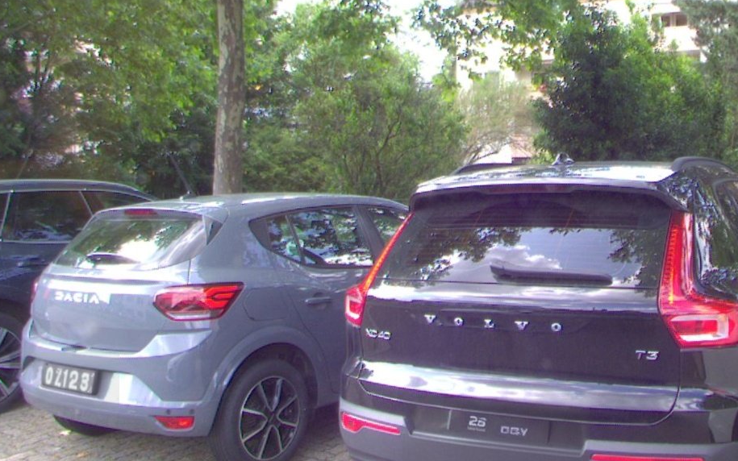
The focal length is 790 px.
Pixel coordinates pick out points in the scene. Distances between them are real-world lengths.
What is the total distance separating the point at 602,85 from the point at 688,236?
12.1 m

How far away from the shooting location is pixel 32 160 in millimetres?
28527

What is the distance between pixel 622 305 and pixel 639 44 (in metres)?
14.1

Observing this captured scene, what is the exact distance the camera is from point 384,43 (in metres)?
16.8

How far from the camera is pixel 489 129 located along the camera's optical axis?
2968 centimetres

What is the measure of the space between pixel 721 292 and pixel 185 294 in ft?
8.90

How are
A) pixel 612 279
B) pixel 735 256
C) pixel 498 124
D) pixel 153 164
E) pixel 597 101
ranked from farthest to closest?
1. pixel 153 164
2. pixel 498 124
3. pixel 597 101
4. pixel 735 256
5. pixel 612 279

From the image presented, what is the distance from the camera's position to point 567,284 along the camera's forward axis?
108 inches

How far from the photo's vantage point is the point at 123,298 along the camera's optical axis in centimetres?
439

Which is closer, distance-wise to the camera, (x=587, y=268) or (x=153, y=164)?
(x=587, y=268)

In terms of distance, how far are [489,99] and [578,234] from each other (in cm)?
2853

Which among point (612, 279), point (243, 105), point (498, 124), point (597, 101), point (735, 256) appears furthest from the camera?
point (498, 124)

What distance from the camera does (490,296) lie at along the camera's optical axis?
9.08 feet

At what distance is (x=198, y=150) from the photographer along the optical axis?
37780 mm

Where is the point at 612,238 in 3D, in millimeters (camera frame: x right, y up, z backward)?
(894, -27, -2815)

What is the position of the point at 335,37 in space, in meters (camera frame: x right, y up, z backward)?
(-0.36, 2.13, -9.17)

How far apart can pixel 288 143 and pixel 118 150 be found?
6.76 meters

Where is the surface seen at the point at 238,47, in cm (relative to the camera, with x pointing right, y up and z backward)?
(-209, 288, -1332)

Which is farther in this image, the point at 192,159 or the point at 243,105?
the point at 192,159

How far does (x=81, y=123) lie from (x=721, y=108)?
74.4 ft

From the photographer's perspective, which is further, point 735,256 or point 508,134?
point 508,134

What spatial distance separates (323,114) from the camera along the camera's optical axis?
21.2 meters

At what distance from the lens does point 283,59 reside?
3745 centimetres
